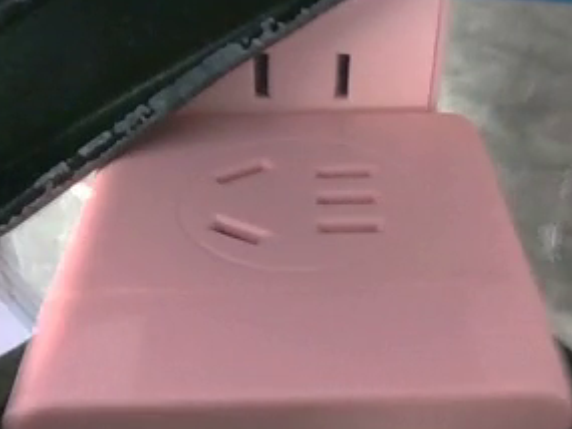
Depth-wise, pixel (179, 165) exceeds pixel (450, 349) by 0.031m.
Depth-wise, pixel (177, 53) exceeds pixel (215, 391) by 0.031m.
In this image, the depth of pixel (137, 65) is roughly 0.109m.
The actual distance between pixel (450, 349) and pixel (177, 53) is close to 0.055m.
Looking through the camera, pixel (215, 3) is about 0.104m away.
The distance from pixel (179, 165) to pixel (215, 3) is 0.023m.
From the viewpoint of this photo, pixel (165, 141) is 0.116m away.
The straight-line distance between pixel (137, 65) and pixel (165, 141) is 0.012m.
